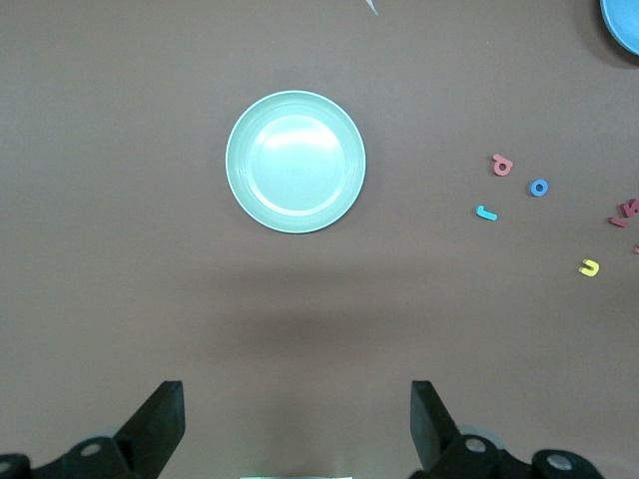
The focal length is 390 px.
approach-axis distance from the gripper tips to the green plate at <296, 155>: 41.2 cm
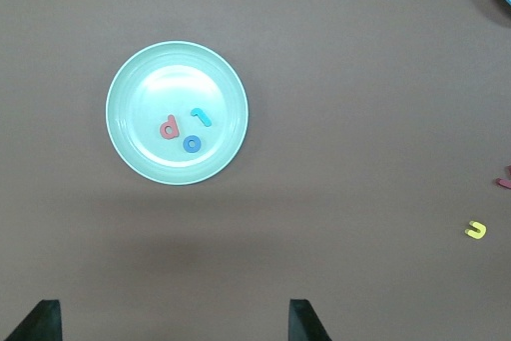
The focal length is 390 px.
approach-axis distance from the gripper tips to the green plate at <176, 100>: 39.8 cm
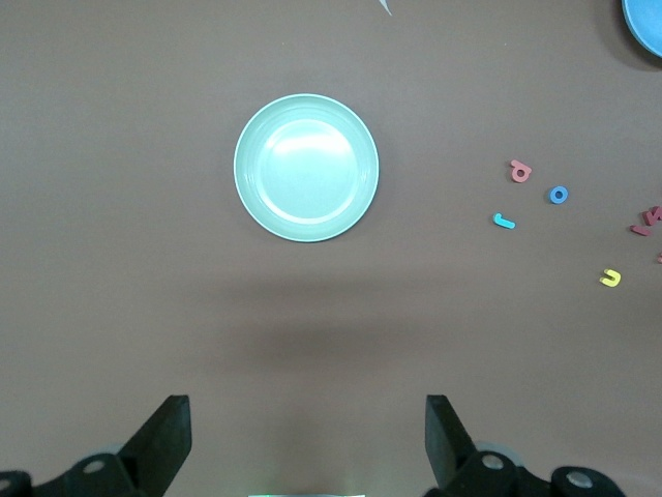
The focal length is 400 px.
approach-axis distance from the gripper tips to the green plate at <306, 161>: 41.2 cm
